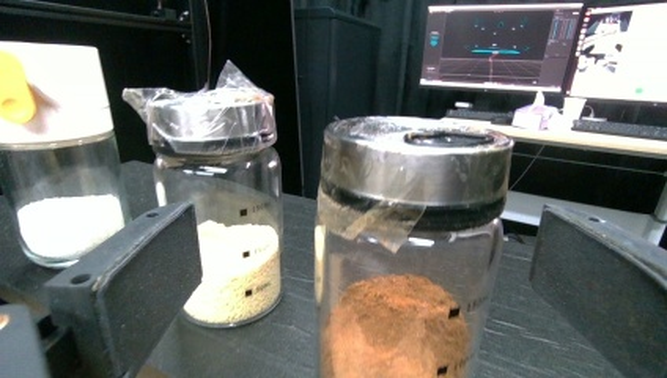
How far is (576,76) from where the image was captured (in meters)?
1.407

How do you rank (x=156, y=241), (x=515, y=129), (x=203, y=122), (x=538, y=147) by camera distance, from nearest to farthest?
(x=156, y=241) < (x=203, y=122) < (x=515, y=129) < (x=538, y=147)

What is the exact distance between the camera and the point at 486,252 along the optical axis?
91 mm

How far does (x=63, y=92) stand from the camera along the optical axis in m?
0.176

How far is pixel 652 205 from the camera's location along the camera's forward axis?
1425mm

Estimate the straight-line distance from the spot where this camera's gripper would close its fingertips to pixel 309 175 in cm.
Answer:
152.3

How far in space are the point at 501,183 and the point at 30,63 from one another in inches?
8.21

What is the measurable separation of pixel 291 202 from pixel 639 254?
0.275 meters

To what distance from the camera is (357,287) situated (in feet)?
0.308

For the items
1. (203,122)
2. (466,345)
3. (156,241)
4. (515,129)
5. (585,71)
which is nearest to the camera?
(156,241)

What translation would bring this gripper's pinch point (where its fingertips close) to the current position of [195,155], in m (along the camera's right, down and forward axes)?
(-0.064, -0.020, 0.026)

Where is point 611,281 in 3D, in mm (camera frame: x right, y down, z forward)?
(54, 18, 66)

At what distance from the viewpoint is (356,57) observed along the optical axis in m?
1.656

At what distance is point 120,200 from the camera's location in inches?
8.71

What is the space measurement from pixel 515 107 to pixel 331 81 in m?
0.887

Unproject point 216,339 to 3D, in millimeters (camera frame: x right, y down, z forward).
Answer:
(-56, 72, 163)

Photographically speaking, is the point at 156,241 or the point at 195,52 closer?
the point at 156,241

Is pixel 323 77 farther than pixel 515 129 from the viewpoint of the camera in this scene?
Yes

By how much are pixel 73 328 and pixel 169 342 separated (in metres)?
0.120

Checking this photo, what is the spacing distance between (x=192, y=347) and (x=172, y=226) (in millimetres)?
105

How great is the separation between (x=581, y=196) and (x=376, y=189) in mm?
1839

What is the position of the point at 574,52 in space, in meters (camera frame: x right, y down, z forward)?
(0.994, -0.559, 1.392)

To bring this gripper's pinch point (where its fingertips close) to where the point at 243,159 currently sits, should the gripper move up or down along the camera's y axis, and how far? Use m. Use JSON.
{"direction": "up", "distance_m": 0.019}

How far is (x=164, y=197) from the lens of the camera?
0.502ft

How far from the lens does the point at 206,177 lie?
14.2 centimetres

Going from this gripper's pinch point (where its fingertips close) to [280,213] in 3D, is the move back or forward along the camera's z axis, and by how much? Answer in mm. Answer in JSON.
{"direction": "forward", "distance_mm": 60}

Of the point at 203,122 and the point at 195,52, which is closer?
the point at 203,122
